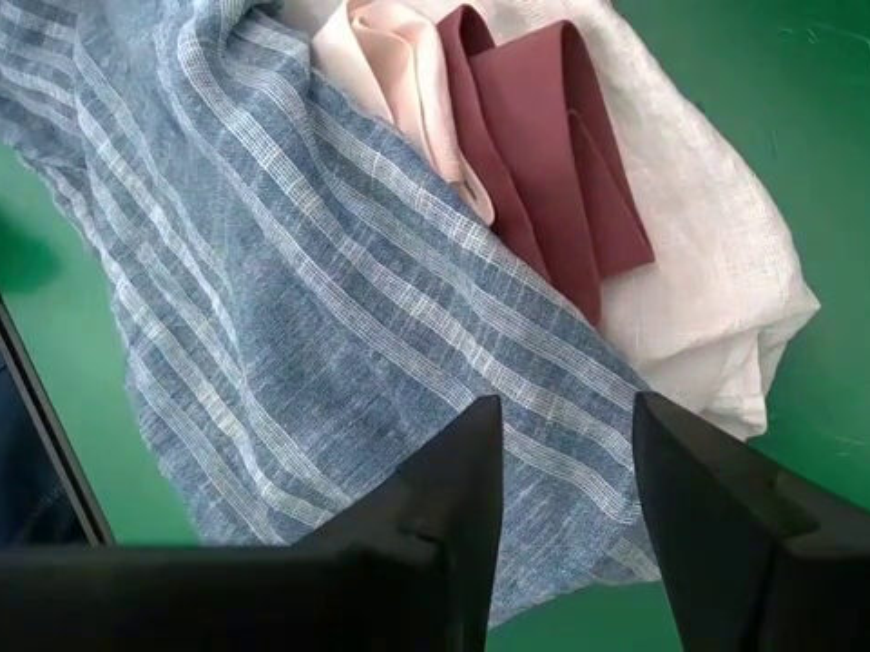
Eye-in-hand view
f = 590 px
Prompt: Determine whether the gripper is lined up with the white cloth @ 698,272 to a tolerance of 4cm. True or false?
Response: False

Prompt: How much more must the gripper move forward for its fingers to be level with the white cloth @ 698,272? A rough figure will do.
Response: 11cm

